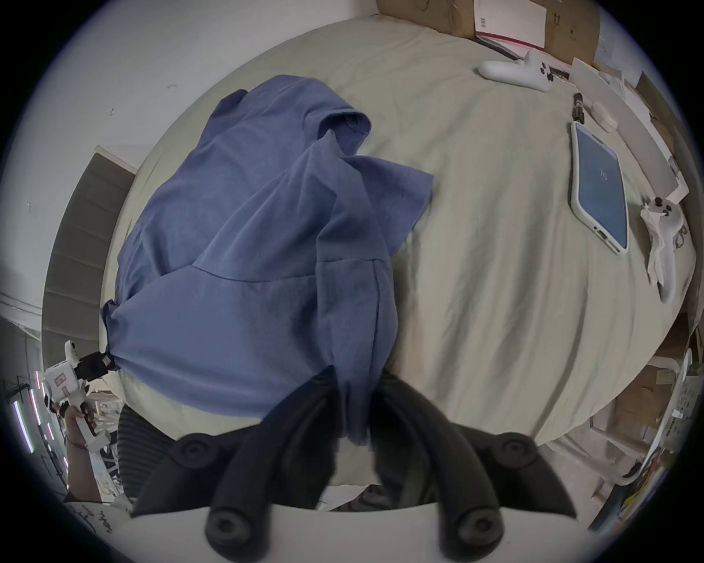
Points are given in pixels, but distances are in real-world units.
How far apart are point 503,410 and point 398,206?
0.150m

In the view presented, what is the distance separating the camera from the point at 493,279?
0.104 metres

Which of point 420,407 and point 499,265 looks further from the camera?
point 499,265

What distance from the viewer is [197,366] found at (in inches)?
5.69

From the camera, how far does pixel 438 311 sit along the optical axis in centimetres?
11.2

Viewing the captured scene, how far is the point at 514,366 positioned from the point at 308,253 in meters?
0.153

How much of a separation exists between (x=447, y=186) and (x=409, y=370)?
122 mm

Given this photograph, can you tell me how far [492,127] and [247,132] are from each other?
0.870ft

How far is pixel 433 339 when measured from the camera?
0.362 ft

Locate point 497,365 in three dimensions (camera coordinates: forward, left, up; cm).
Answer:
(9.7, -8.6, -5.0)

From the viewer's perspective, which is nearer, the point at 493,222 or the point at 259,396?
the point at 493,222

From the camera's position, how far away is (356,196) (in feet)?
0.389

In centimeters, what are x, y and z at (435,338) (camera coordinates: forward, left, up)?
(11.0, -4.8, -3.2)

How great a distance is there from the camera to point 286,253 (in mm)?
138

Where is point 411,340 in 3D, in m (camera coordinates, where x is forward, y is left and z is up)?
(0.114, -0.035, -0.034)

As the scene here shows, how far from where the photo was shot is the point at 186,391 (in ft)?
0.475

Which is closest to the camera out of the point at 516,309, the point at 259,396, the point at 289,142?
the point at 516,309

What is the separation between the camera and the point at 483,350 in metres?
0.101

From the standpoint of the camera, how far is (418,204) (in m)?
0.125

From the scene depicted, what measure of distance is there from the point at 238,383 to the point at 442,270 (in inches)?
6.67

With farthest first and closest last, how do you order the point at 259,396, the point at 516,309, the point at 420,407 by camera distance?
the point at 259,396
the point at 516,309
the point at 420,407

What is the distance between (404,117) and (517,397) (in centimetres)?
23.4

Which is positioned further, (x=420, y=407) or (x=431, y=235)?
(x=431, y=235)
